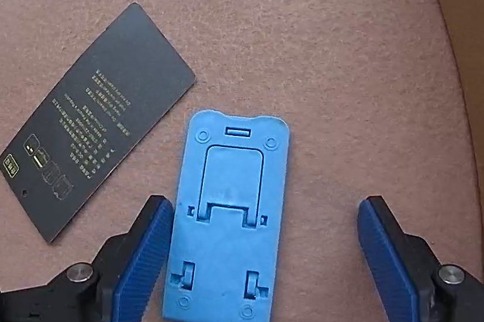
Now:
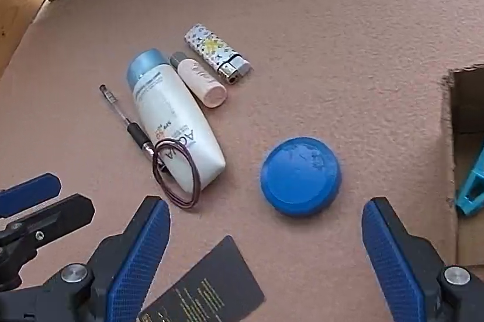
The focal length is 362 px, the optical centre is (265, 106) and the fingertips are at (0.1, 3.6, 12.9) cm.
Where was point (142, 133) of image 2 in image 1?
out of view
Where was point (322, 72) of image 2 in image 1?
out of view
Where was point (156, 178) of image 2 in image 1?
out of view
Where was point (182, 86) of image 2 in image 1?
out of view
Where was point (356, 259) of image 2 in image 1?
[328, 11]
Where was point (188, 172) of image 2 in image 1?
out of view
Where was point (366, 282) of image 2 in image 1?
[348, 39]
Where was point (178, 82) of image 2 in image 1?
out of view
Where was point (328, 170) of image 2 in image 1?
out of view
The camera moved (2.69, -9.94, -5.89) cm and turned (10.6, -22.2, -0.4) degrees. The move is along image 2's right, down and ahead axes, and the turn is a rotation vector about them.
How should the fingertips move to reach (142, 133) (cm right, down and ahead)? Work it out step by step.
Same point in image 1: out of view, so can't triangulate
Depth by eye ≈ 28.8 cm
Right of the camera ≈ -10.2 cm
Down from the camera ≈ 2.2 cm
Offset = (right, down, depth) - fingertips = (-10.2, 2.2, 28.8) - (0.1, 3.6, 12.9) = (-10.3, -1.4, 15.9) cm
Would closing now pinch that exact spot? no
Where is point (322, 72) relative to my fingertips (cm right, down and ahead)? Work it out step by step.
Same point in image 1: out of view, so can't triangulate
Depth by eye ≈ 25.5 cm
Right of the camera = (x - centre x) · depth / focal length = (322 - 265) · 25.5 / 362 = 4.0 cm
Down from the camera = (y - centre y) · depth / focal length = (72 - 106) · 25.5 / 362 = -2.4 cm
Offset = (right, down, depth) - fingertips = (4.0, -2.4, 25.5) - (0.1, 3.6, 12.9) = (3.9, -6.0, 12.6) cm
Would closing now pinch that exact spot? no
